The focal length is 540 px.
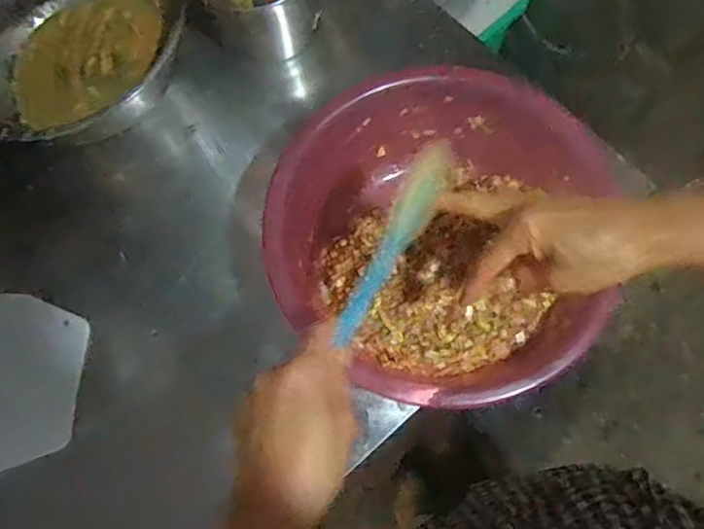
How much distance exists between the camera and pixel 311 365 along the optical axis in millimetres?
330

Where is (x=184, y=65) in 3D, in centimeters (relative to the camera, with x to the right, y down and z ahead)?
(-21.1, -25.0, 68.6)

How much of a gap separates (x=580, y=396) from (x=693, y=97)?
2.285ft

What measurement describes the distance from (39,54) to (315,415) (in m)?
0.648

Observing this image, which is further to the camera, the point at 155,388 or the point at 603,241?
the point at 155,388

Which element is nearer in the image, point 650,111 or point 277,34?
point 277,34

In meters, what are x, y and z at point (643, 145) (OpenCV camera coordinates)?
(0.620, -0.254, 1.159)

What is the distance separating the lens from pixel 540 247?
1.190 ft

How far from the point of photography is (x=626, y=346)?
4.329 feet

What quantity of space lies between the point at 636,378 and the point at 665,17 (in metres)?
0.802

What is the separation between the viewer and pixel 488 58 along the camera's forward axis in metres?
0.733

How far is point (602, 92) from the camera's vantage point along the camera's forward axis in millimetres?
1128

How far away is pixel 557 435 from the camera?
129.6cm

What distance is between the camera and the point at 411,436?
1.311 metres

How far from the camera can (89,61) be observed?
2.289ft

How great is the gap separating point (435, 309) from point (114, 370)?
375mm

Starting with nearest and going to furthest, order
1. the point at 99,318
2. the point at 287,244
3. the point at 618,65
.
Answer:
the point at 287,244, the point at 99,318, the point at 618,65

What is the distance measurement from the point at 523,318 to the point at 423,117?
9.39 inches

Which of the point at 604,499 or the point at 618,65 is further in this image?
the point at 618,65

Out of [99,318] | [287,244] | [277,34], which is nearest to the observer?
[287,244]

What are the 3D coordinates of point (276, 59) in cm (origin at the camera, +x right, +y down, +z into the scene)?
(-10.1, -27.3, 72.7)

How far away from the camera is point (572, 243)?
0.354 m

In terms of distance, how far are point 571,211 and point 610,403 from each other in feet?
3.661
